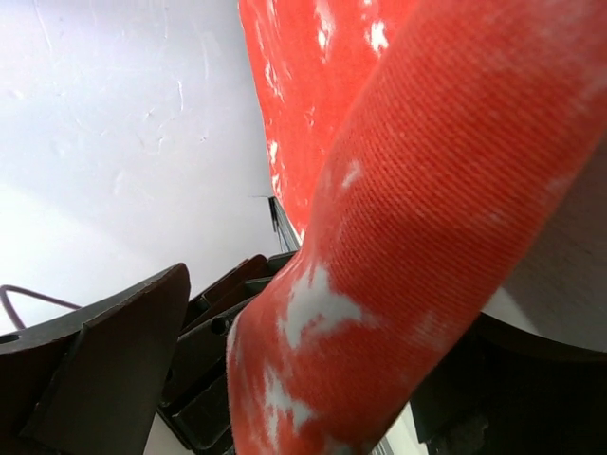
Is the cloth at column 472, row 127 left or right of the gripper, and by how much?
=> 33 millimetres right
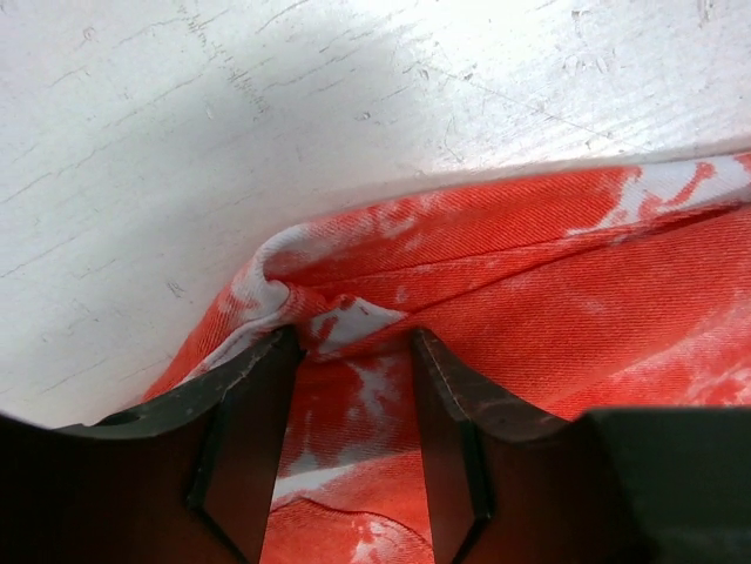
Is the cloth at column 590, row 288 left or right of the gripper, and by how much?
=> 72 millimetres right
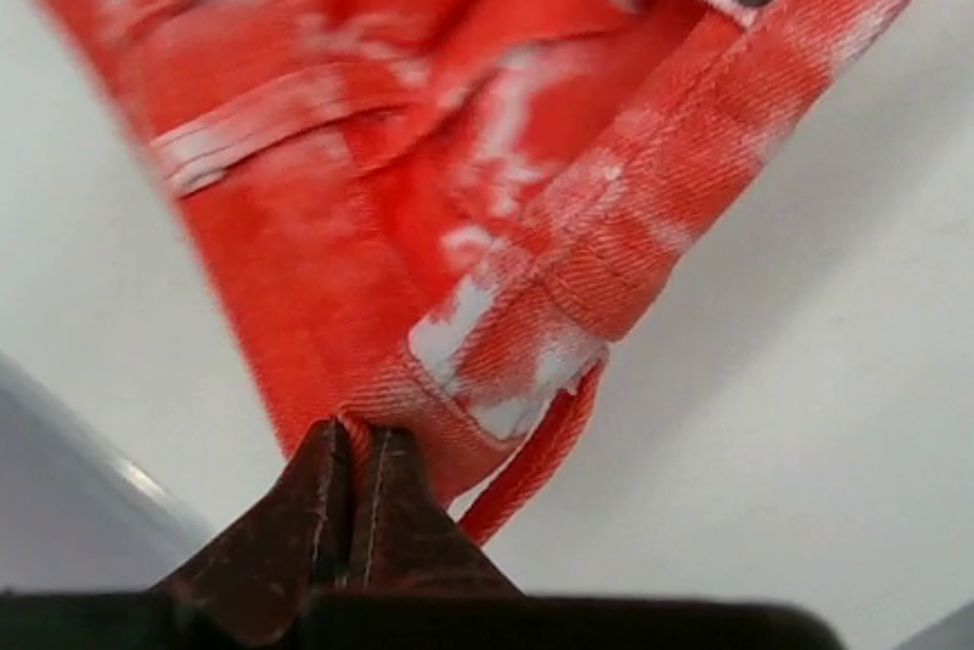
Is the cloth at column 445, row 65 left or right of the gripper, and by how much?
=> 15 millimetres right
